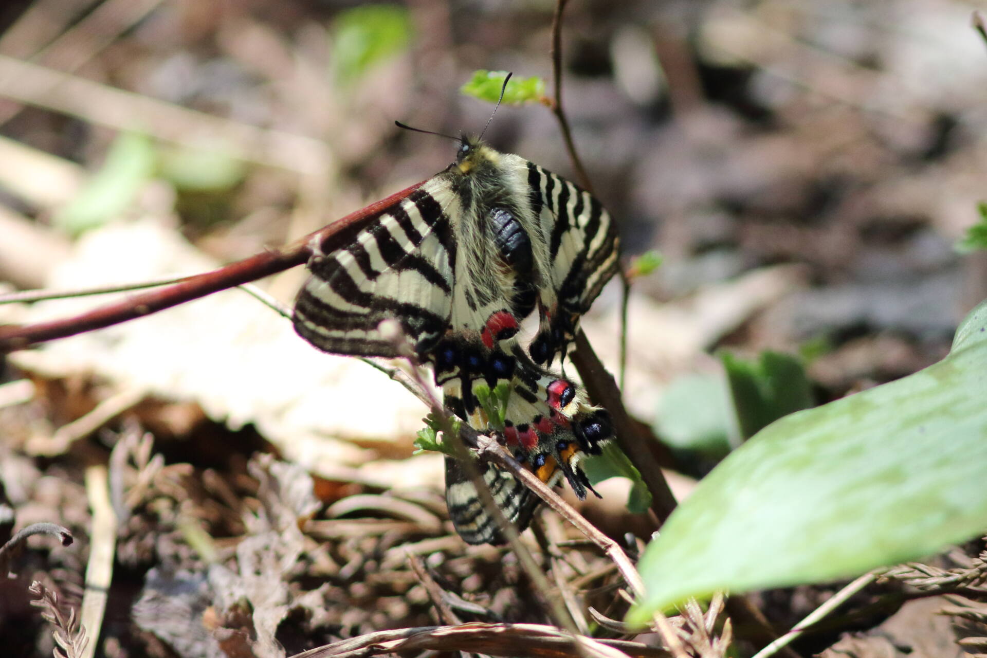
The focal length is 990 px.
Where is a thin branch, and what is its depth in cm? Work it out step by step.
Position in the image: (486, 488)
Opposite edges: (382, 326), (578, 648)
Size in the image = sqrt((578 - 382)**2 + (648 - 326)**2) = 377 px
Physical size ~ 5.8 cm
Depth = focal length * physical size / size in the image = 990 * 5.8 / 377 = 15.2 cm
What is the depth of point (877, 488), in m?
0.136
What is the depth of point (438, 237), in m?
0.208
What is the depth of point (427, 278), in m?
0.204
